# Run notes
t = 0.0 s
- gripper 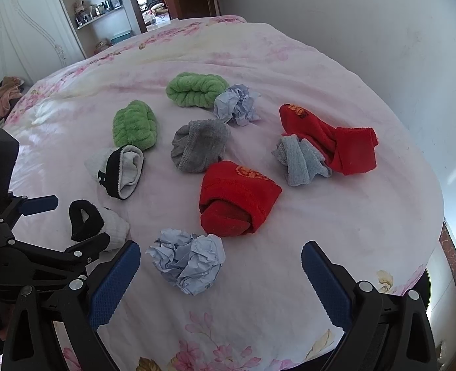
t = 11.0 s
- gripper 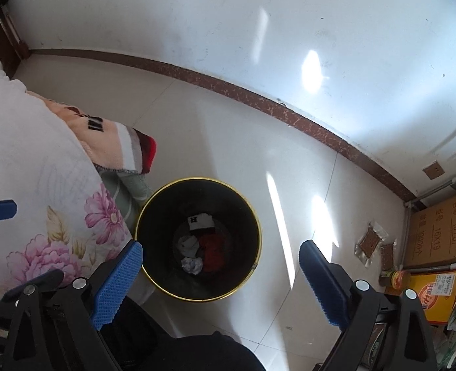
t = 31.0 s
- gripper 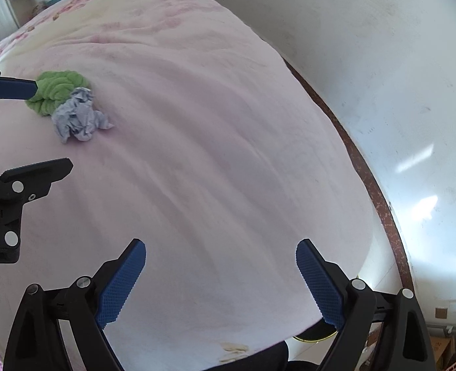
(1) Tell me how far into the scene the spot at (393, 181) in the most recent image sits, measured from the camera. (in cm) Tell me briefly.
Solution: 63.1 cm, roughly.
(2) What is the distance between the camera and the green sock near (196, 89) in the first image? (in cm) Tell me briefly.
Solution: Somewhere near 28.4 cm.
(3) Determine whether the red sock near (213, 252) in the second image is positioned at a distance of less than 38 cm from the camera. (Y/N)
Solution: N
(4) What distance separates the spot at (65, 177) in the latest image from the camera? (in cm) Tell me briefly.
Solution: 16.6 cm or so.
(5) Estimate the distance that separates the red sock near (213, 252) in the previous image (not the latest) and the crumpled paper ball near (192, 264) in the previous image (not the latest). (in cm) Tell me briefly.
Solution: Roughly 7.0 cm.
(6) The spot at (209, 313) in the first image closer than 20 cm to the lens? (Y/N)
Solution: Y
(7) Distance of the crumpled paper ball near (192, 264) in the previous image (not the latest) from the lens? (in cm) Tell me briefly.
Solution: Maybe 52.1 cm.
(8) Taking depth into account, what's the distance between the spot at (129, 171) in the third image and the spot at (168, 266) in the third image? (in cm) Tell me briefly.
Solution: 9.5 cm or so.
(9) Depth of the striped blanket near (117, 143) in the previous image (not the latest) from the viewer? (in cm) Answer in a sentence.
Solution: It's 25.7 cm away.
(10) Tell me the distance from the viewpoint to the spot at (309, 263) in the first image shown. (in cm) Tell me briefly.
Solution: Approximately 10.1 cm.
